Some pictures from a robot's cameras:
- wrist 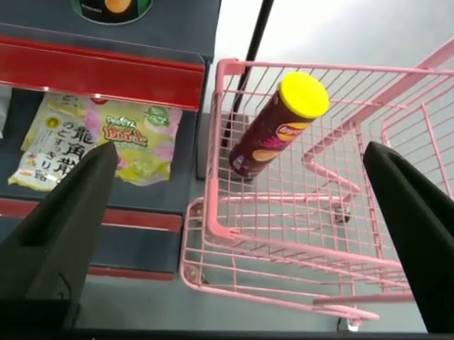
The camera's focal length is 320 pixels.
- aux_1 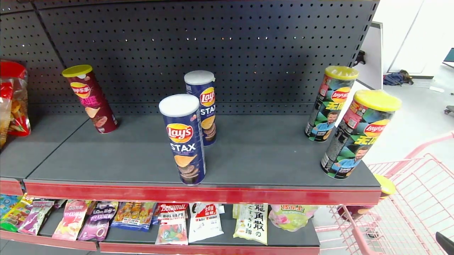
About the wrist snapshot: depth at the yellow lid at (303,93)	40.9 centimeters
